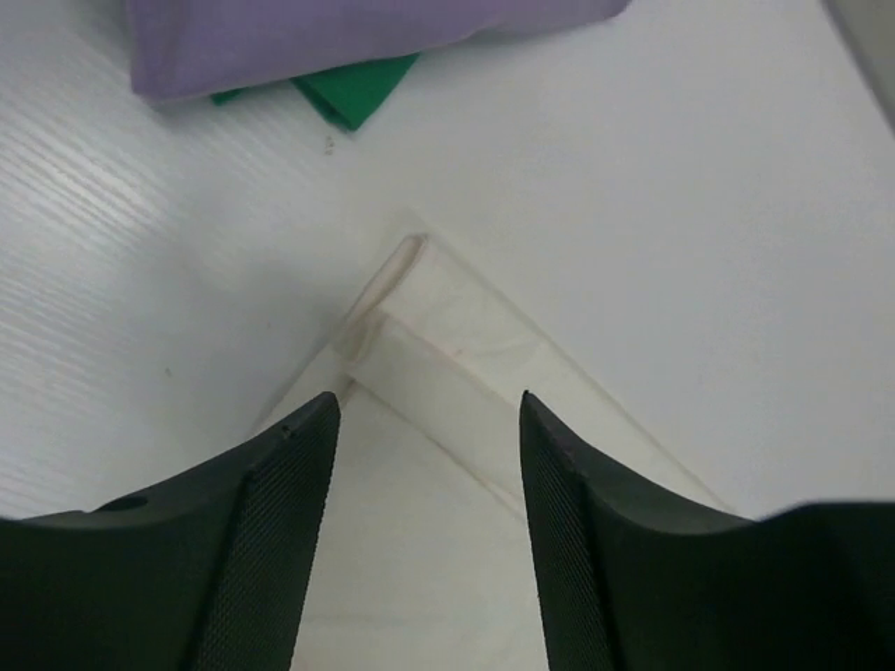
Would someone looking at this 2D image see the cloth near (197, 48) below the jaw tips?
no
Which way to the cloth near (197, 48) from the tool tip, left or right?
left
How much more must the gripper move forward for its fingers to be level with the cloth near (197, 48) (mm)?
94
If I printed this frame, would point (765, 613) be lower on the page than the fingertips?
yes
